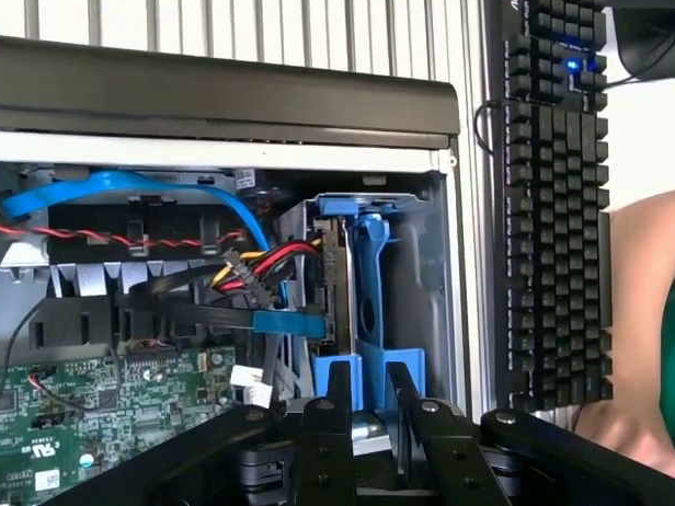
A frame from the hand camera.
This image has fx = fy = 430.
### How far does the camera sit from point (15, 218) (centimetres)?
Looks like 17.5 cm.

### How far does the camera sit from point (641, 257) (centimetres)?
Looks like 51.4 cm.

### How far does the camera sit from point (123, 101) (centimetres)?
Looks like 16.3 cm.

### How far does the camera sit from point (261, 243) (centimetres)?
Looks like 23.8 cm.

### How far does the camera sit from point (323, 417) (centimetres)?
Looks like 10.0 cm.

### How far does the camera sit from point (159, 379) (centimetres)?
Looks like 29.5 cm.

